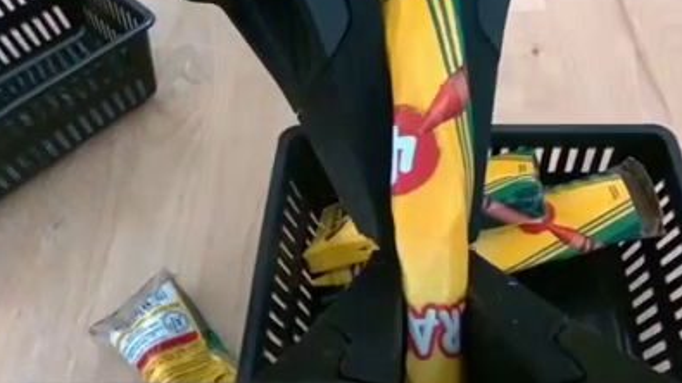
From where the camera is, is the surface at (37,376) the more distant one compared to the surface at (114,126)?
No.

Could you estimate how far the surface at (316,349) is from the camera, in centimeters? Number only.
6.8

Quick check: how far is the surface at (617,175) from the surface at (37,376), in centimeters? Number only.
24.9

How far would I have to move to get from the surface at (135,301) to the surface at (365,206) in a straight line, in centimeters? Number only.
16.2

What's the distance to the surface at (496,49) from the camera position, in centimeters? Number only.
10.8

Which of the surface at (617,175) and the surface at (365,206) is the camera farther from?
surface at (617,175)

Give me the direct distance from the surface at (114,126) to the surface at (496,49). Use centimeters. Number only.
26.1

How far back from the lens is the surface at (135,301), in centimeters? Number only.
23.4

